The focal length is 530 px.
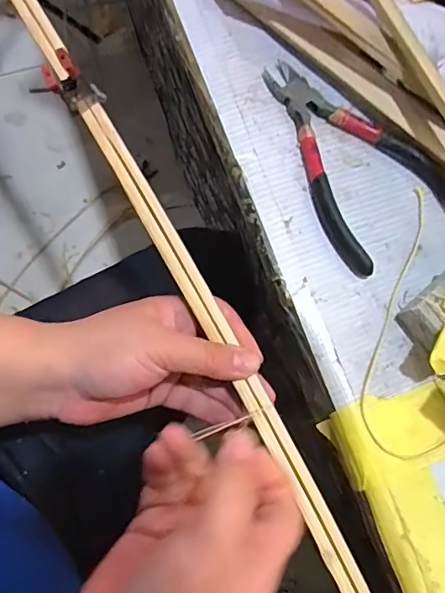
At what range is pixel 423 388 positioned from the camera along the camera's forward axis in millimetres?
325

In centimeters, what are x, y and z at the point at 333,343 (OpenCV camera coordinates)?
(6.9, 2.9, 32.5)

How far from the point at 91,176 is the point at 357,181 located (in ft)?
2.814

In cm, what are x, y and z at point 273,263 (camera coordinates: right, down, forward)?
(3.2, -2.1, 33.2)

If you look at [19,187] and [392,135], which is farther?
[19,187]

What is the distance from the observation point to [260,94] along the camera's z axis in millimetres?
359

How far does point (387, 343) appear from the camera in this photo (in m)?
0.328

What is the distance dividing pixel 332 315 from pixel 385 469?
0.097 m

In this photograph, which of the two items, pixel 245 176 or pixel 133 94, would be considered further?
pixel 133 94

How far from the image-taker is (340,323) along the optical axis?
329mm

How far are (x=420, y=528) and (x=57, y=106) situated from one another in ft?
3.575

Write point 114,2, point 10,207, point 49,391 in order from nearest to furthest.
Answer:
point 49,391
point 10,207
point 114,2

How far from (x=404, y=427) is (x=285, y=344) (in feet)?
0.430

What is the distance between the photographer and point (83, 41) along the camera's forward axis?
115.9cm

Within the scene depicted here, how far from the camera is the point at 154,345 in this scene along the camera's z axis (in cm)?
28.8

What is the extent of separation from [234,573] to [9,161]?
3.546ft

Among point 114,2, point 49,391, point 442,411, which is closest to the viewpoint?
point 49,391

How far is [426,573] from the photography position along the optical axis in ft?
0.978

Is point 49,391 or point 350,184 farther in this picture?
point 350,184

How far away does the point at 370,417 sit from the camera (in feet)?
1.040

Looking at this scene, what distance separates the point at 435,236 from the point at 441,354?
88mm

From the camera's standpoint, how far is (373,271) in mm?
331

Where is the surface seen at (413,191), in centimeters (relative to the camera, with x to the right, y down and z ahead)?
(12.8, -7.0, 35.2)
